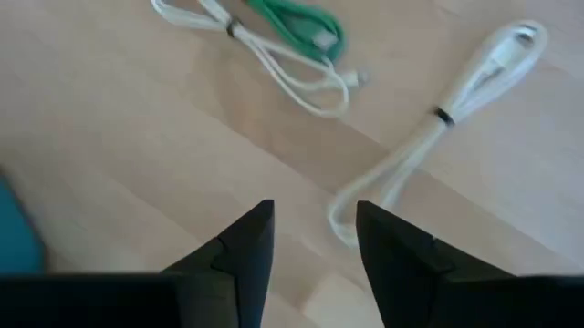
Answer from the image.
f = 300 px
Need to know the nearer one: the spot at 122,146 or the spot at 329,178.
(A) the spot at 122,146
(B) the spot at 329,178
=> B
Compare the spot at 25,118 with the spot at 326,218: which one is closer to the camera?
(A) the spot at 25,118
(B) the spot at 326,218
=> B
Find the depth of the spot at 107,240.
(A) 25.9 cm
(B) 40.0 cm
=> A
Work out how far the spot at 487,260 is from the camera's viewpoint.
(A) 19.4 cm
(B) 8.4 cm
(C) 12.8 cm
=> A
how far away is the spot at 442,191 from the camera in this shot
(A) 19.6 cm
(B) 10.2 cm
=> A
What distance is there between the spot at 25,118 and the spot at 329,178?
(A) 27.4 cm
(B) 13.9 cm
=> A
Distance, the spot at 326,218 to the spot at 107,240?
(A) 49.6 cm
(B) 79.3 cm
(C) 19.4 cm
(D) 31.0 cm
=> C
